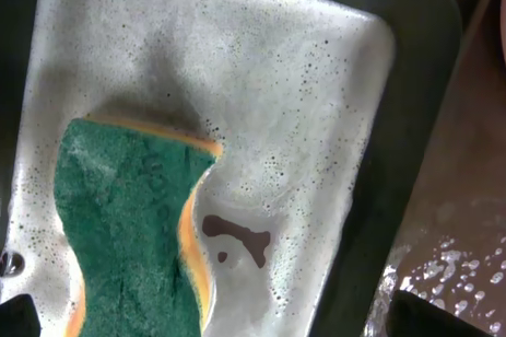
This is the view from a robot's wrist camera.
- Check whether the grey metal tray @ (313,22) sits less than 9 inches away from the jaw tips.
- Yes
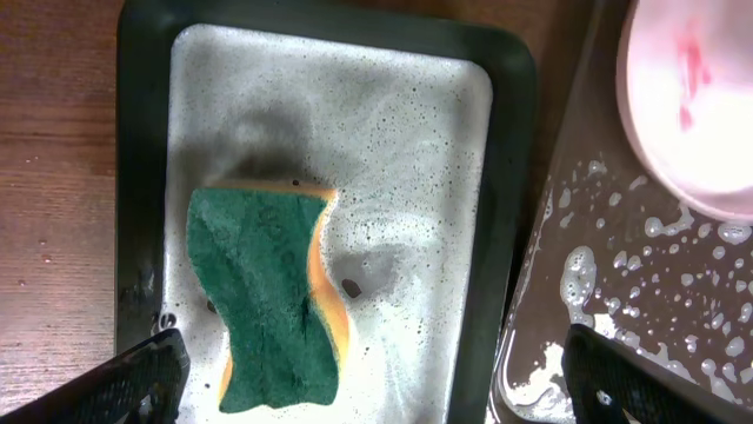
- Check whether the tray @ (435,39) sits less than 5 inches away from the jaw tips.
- No
